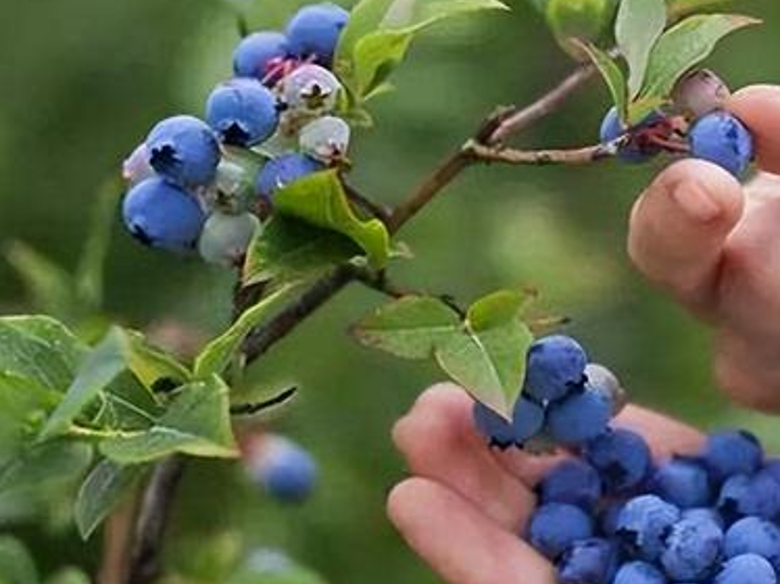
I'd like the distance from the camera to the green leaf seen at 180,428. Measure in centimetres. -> About 62.5 centimetres
